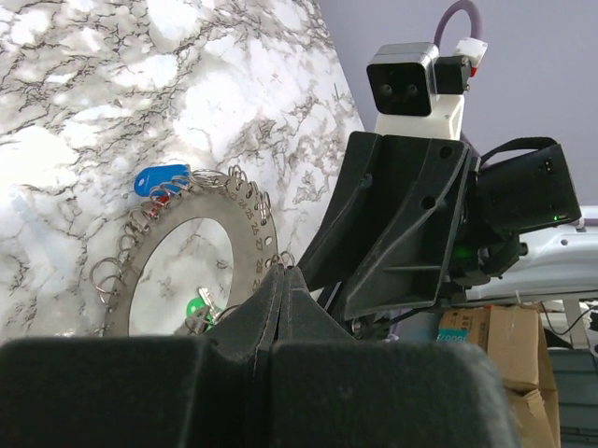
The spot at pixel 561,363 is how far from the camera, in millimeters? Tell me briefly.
Along the camera's viewing axis, the spot at pixel 561,363 is 2188 millimeters out.

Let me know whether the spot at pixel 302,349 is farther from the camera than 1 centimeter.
Yep

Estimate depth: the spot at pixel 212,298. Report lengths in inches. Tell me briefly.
The range from the camera to the spot at pixel 212,298 is 12.2 inches.

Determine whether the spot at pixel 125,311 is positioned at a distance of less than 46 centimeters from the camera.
Yep

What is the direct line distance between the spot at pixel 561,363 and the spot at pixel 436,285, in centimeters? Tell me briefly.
distance from the spot at pixel 561,363 to the spot at pixel 436,285 is roughly 258.3 centimeters

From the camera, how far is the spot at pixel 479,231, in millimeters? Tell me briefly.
Measured from the camera, the spot at pixel 479,231 is 303 millimeters away.

